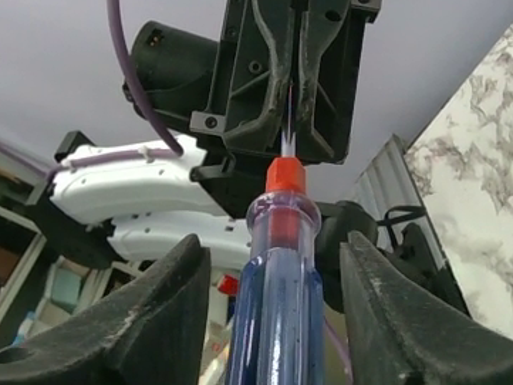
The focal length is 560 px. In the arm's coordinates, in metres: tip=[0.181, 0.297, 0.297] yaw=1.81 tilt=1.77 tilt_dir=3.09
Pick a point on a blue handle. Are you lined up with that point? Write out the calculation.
Blue handle: at (274, 337)
Spot straight below the gripper: (273, 243)
Gap right in the image ~ 0.004 m
Gap up in the image ~ -0.036 m
Image right, in the arm's axes = (cos(yaw), sin(yaw)) = (cos(1.81), sin(1.81)) = (-0.237, 0.972)
Image up, in the arm's axes = (-sin(yaw), cos(yaw)) = (-0.972, -0.237)
Move = gap right * image right + gap up * image up = 0.004 * (-0.237, 0.972) + (-0.036) * (-0.972, -0.237) = (0.034, 0.012) m
New position = tip + move = (0.181, 0.297) + (0.034, 0.012) = (0.215, 0.309) m
Distance to move = sqrt(0.034**2 + 0.012**2) = 0.036 m
Lined up (within 0.02 m)? 0.036 >= 0.02, so no
